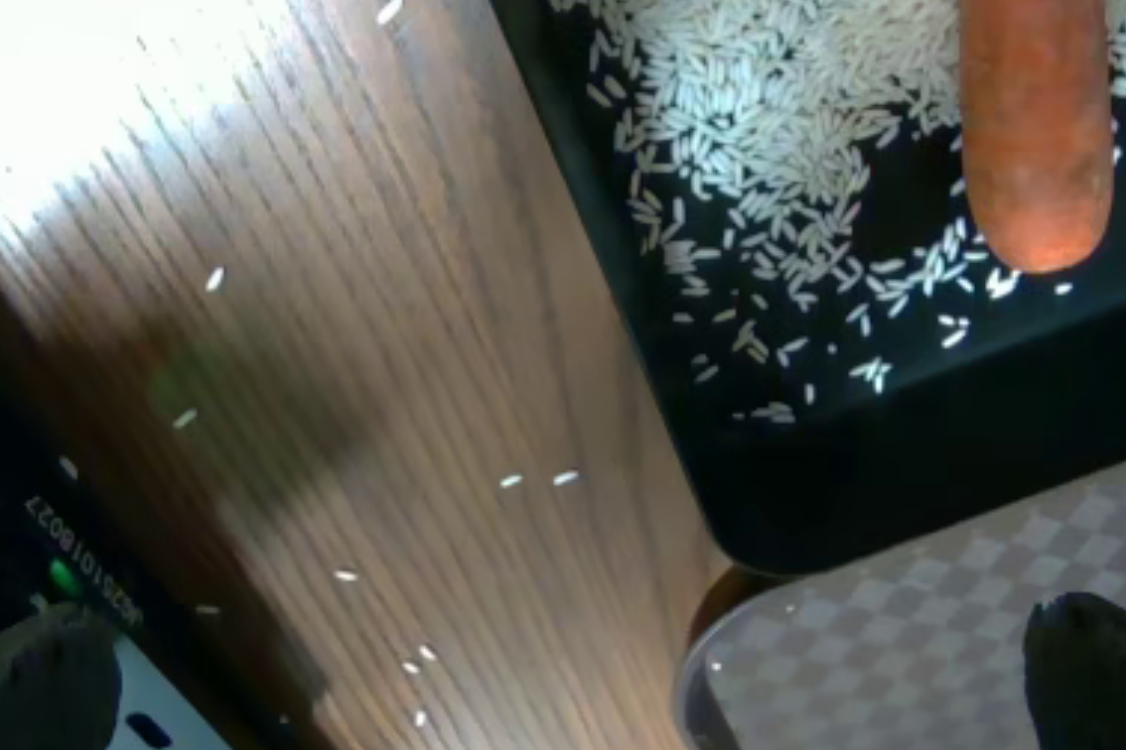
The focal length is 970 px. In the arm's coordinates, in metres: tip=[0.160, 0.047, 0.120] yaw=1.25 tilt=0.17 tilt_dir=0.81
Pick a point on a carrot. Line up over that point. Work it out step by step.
Carrot: pixel (1038, 171)
Going straight down, the gripper lands at: (476, 156)
Gap right in the image: about 0.110 m
Gap up in the image: about 0.005 m
Image right, in the arm's axes = (cos(yaw), sin(yaw)) = (cos(1.25), sin(1.25)) = (0.315, 0.949)
Image up, in the arm's axes = (-sin(yaw), cos(yaw)) = (-0.949, 0.315)
Move = gap right * image right + gap up * image up = 0.110 * (0.315, 0.949) + 0.005 * (-0.949, 0.315) = (0.030, 0.106) m
Goal = tip + move = (0.160, 0.047) + (0.030, 0.106) = (0.190, 0.153) m
Length of the move = sqrt(0.030^2 + 0.106^2) = 0.110 m
Lined up to begin with (within 0.02 m)? 0.110 >= 0.02, so no
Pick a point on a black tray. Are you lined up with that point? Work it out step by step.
Black tray: pixel (1091, 376)
Going straight down, the gripper lands at: (476, 156)
Gap right in the image: about 0.151 m
Gap up in the image: about -0.057 m
Image right, in the arm's axes = (cos(yaw), sin(yaw)) = (cos(1.25), sin(1.25)) = (0.315, 0.949)
Image up, in the arm's axes = (-sin(yaw), cos(yaw)) = (-0.949, 0.315)
Move = gap right * image right + gap up * image up = 0.151 * (0.315, 0.949) + (-0.057) * (-0.949, 0.315) = (0.102, 0.125) m
Goal = tip + move = (0.160, 0.047) + (0.102, 0.125) = (0.262, 0.172) m
Length of the move = sqrt(0.102^2 + 0.125^2) = 0.161 m
Lined up (within 0.02 m)? 0.161 >= 0.02, so no
